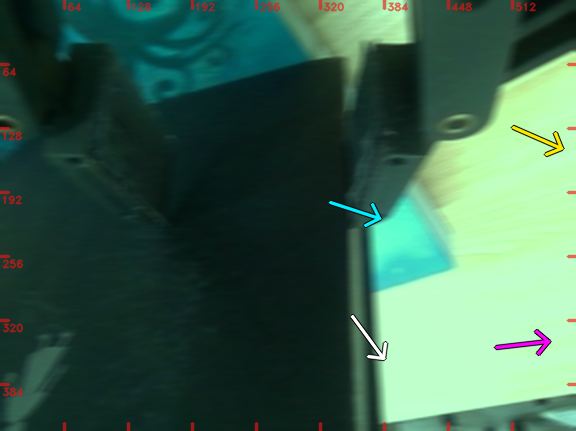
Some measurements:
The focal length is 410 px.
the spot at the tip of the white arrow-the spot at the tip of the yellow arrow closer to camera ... The spot at the tip of the yellow arrow
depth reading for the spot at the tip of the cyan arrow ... 9.1 cm
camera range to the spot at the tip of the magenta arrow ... 31.4 cm
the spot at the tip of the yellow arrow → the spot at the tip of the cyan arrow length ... 15.3 cm
